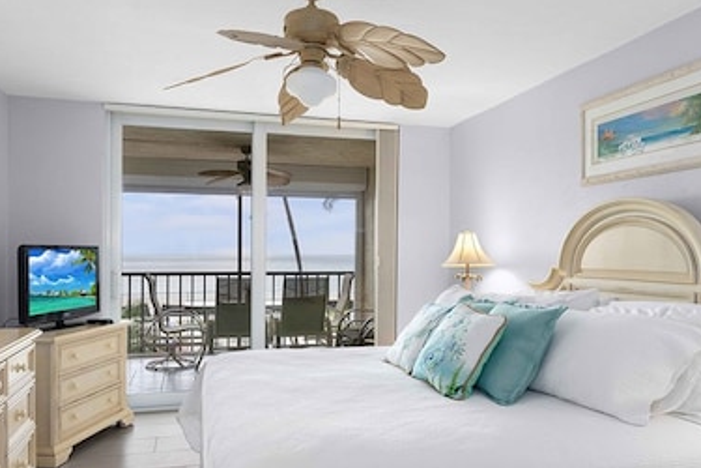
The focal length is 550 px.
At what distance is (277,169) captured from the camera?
4870mm

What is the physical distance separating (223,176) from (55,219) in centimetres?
139

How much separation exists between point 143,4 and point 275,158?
2.32m

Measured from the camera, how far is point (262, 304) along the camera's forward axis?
472cm

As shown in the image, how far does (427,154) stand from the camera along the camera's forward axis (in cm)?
505

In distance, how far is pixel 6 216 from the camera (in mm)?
4039

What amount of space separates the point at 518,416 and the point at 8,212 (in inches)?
155

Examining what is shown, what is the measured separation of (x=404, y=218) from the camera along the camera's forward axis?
4970mm

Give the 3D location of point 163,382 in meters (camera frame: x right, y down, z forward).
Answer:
(-1.72, 1.37, 4.91)

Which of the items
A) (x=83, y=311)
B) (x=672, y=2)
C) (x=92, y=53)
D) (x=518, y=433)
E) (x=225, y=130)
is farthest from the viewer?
(x=225, y=130)

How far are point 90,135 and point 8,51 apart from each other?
112cm

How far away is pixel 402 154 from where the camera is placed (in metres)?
4.98

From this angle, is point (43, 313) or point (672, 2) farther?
point (43, 313)

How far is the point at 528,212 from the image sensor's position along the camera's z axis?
3919 millimetres

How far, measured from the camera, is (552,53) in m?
3.27

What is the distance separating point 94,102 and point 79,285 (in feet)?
4.71

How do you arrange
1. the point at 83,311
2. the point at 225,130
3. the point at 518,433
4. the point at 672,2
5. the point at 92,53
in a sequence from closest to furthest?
the point at 518,433, the point at 672,2, the point at 92,53, the point at 83,311, the point at 225,130

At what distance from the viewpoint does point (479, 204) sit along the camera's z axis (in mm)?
4555

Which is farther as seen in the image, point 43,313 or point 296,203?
point 296,203

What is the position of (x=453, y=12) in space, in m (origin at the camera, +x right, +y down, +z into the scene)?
(0.49, -1.05, 2.72)

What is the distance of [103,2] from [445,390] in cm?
230

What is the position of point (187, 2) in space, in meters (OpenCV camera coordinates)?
(-0.75, -1.06, 2.58)

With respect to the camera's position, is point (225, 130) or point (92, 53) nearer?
point (92, 53)
